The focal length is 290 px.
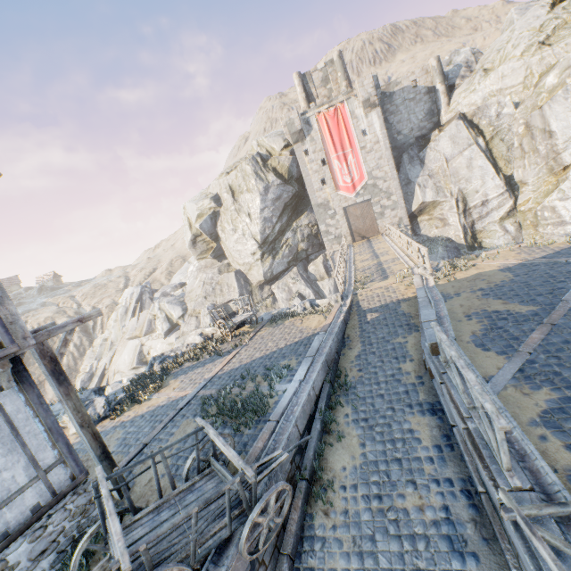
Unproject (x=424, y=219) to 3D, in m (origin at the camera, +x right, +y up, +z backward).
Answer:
(14.43, 6.82, -29.69)

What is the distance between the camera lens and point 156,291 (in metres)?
42.2

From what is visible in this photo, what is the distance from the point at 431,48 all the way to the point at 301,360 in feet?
290

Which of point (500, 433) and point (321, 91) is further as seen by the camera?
point (321, 91)

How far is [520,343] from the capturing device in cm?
687

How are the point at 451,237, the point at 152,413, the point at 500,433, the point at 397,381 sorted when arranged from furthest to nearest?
1. the point at 451,237
2. the point at 152,413
3. the point at 397,381
4. the point at 500,433

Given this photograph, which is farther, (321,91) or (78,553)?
(321,91)

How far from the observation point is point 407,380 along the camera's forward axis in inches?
340

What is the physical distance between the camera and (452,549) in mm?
5066

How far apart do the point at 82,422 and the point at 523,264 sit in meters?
15.0

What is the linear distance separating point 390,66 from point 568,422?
9282 centimetres

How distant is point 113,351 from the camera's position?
1559 inches

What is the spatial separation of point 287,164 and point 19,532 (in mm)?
33478

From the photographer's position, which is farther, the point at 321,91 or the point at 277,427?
the point at 321,91

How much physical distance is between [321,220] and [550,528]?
98.4 ft

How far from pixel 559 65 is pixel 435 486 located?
30.4 m

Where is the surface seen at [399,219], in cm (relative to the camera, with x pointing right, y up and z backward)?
(1193, 688, -2994)

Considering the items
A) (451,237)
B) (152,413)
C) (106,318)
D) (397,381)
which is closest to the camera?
(397,381)

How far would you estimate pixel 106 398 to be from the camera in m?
11.3

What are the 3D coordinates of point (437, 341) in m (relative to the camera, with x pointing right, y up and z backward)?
(3.56, -1.30, -6.68)

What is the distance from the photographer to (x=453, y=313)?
934 cm

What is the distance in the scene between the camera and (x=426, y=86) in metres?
28.7

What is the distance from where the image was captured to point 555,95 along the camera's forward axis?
2061 cm
